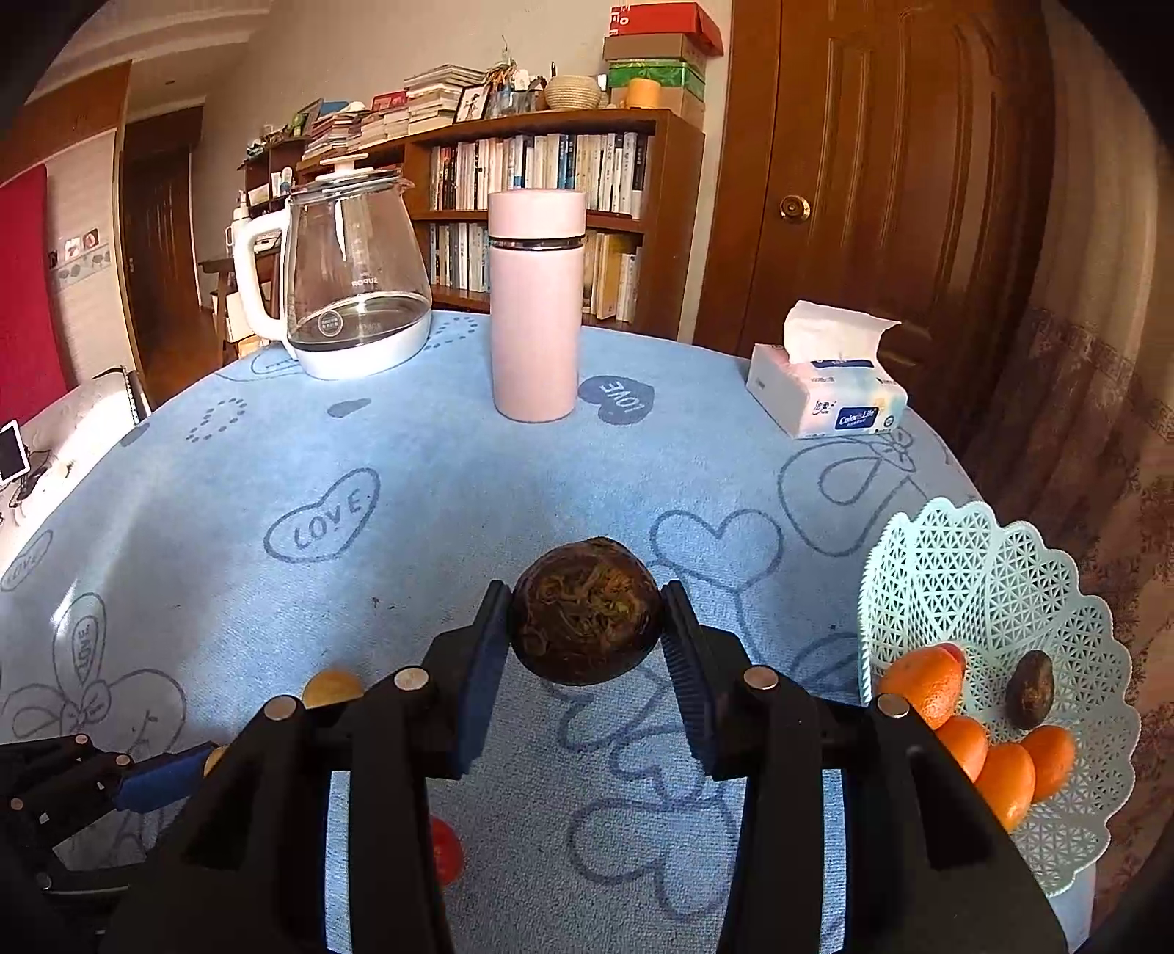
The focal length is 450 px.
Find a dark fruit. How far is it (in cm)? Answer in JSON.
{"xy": [585, 610], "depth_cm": 10.8}
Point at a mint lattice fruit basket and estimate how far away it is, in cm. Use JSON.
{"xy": [947, 574], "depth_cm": 18.8}
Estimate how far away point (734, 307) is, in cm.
104.2
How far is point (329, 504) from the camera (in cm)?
23.7
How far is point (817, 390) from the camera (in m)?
0.306
